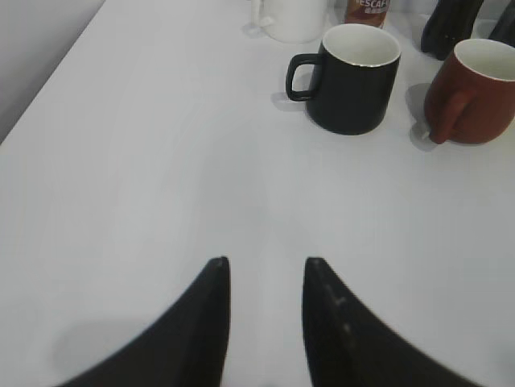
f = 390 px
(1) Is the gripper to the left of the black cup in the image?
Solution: Yes.
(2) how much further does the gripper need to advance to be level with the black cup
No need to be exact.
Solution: Looks like 28 centimetres.
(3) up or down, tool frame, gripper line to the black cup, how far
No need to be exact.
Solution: Move 3 centimetres up.
